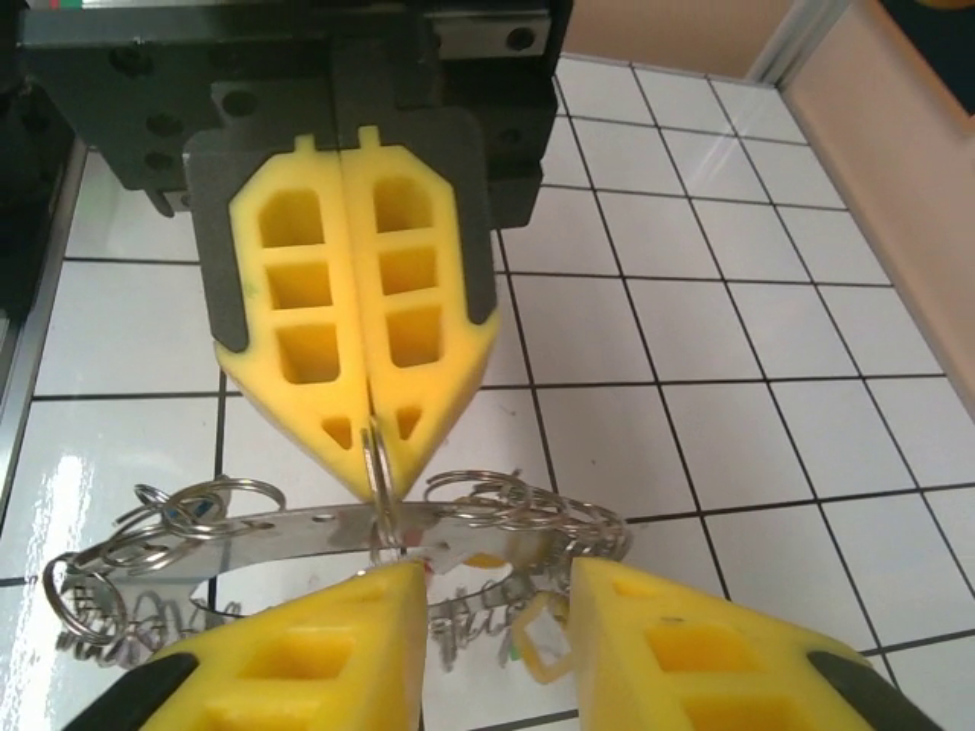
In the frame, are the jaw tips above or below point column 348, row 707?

above

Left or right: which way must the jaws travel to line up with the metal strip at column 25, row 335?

left

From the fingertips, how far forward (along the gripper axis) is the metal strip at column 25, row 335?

9.9in

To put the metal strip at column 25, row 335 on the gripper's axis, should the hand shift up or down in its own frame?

down

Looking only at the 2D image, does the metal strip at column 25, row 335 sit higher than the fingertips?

yes

